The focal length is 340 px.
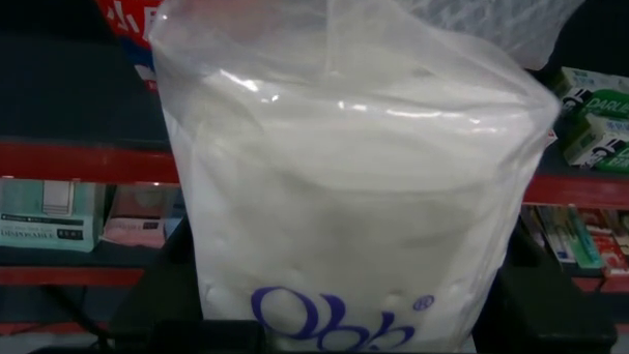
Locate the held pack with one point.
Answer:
(344, 175)

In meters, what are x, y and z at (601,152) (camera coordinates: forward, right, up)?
(0.376, 0.312, 0.027)

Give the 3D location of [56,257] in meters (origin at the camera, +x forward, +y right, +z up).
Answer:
(0.649, -0.494, -0.154)

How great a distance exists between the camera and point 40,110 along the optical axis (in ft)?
1.07

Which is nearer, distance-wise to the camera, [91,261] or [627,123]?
[627,123]

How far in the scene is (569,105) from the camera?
414mm

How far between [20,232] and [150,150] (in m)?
0.52

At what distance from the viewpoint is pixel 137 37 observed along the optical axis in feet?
0.92

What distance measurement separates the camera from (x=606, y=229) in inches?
34.06

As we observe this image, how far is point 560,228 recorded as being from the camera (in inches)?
33.09

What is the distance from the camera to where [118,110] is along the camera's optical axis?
13.36 inches

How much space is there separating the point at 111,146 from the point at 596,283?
102.1 cm

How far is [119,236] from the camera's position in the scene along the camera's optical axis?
0.67m

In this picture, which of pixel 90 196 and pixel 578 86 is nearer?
pixel 578 86

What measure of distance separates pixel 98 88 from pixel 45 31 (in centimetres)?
10.9

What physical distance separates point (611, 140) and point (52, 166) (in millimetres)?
567

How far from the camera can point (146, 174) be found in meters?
0.34

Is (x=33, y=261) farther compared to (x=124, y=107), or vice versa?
(x=33, y=261)
